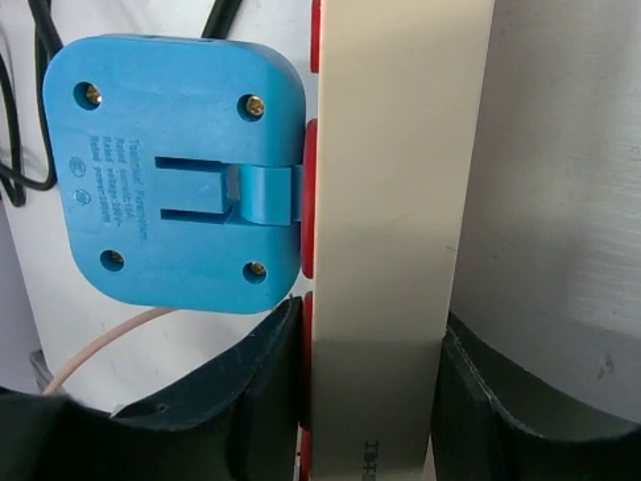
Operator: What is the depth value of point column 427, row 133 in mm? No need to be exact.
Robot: 92 mm
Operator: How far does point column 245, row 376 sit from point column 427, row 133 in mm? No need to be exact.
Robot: 54 mm
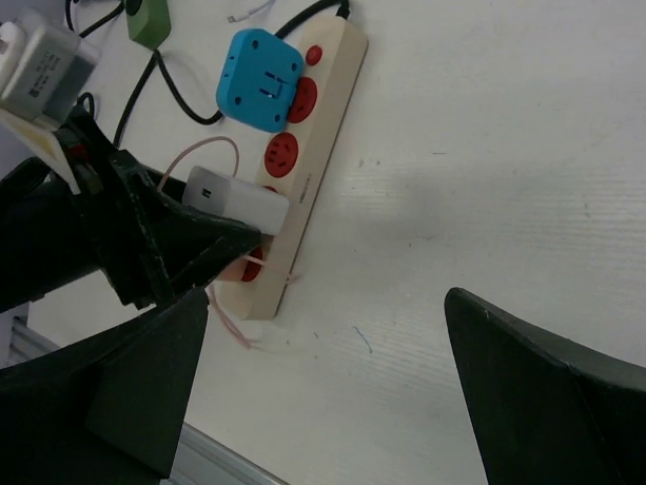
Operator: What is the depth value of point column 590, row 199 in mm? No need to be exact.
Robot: 227 mm
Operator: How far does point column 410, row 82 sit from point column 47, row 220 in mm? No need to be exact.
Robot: 245 mm
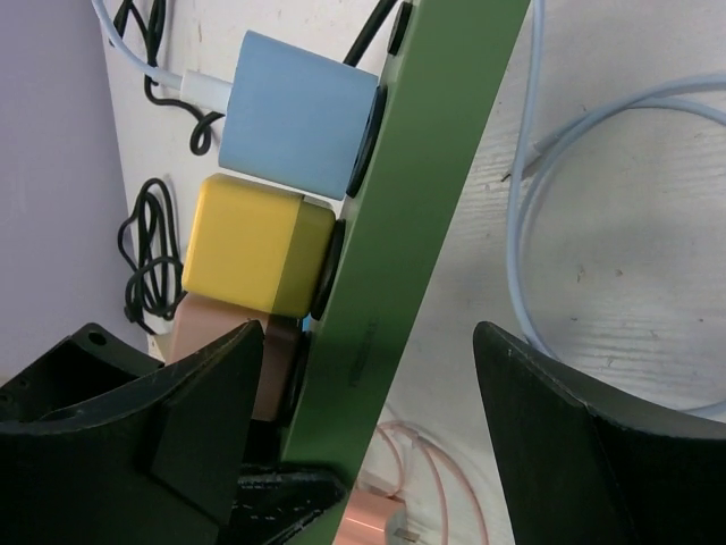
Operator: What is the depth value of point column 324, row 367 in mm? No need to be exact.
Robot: 143 mm
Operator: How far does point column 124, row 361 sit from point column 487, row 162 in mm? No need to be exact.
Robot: 187 mm
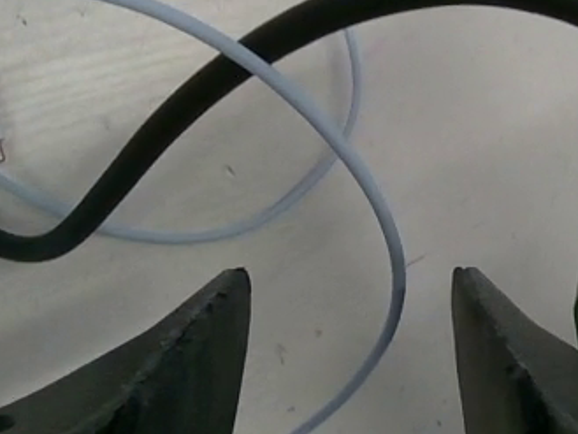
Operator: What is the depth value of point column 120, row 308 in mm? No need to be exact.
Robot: 221 mm
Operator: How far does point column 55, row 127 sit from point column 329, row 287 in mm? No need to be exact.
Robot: 105 mm
